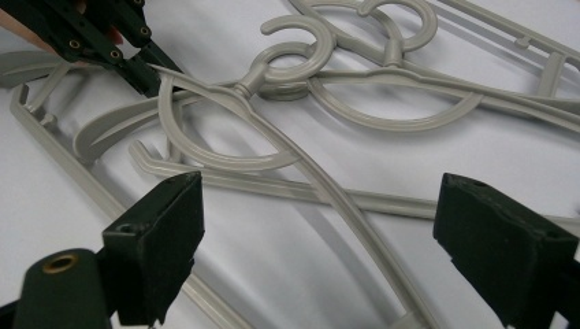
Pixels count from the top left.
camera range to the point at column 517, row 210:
7.1 centimetres.
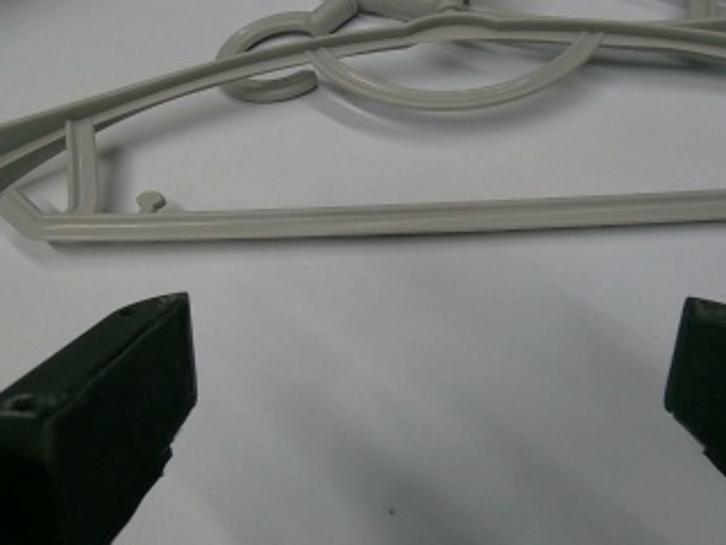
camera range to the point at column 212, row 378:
15.3 centimetres.
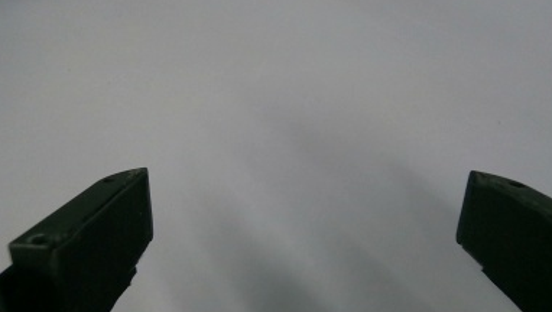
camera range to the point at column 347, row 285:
12.6 centimetres.
